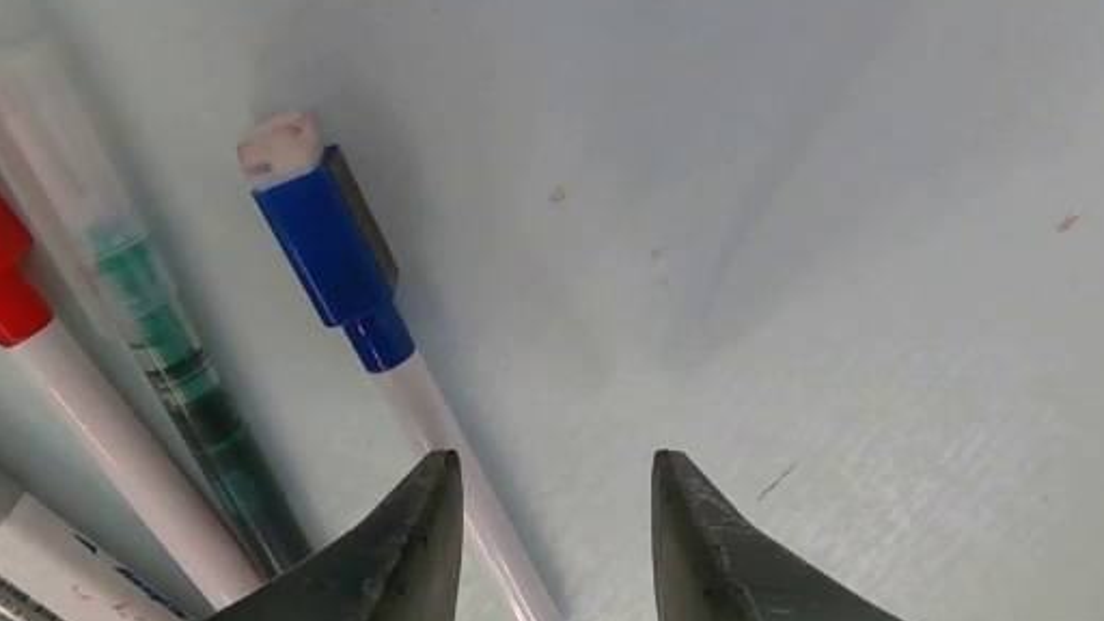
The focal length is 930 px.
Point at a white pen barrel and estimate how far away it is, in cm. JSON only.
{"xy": [408, 384], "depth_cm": 15.5}
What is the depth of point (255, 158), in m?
0.128
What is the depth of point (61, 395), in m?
0.143
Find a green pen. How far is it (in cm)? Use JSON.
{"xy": [16, 93], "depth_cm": 12.5}
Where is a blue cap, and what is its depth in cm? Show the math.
Location: (313, 208)
Endpoints: (305, 284), (382, 246)
Apparent size = sqrt((382 - 305)^2 + (284 - 246)^2) = 86 px
True size: about 1.2 cm
Depth = focal length * true size / apparent size = 930 * 1.2 / 86 = 13.0 cm
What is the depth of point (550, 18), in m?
0.133
